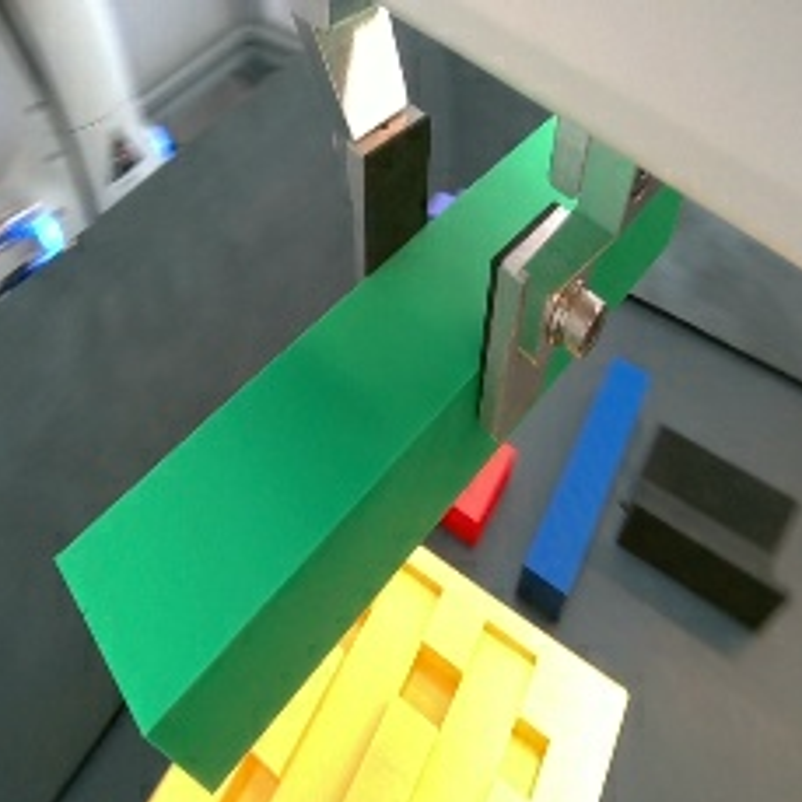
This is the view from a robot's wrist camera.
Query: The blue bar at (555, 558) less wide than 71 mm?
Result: yes
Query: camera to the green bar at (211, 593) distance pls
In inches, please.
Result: 4.6 in
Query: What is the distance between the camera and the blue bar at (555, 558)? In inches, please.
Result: 16.6 in
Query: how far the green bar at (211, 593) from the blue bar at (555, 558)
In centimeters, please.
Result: 34.3 cm
